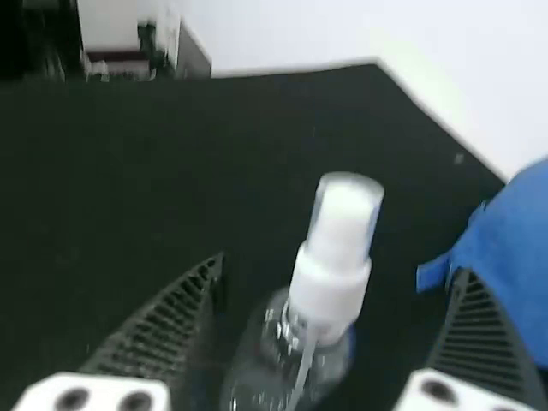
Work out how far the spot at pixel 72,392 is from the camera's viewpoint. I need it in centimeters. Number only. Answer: 7.3
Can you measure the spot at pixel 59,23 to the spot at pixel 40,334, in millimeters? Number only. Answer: 1673
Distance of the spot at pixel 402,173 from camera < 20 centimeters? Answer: No.
